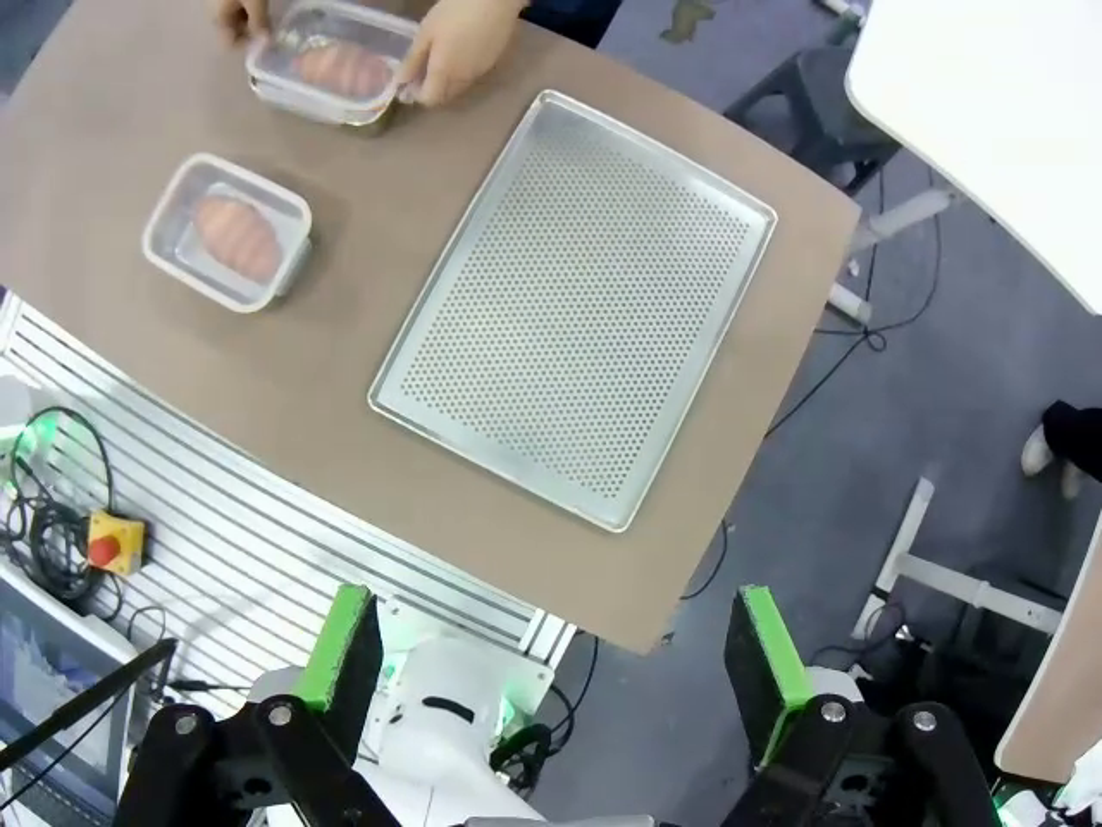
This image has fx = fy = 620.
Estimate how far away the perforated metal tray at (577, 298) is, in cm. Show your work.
True span: about 30.7 cm
Edges: (450, 242), (703, 375)
Span in pixels = sqrt((703 - 450)^2 + (375 - 242)^2) = 286 px
Distance = focal length * true span / span in pixels = 620 * 30.7 / 286 = 66.6 cm
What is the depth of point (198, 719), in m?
0.083
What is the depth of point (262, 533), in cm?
76.8
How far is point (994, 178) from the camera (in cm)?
68.9
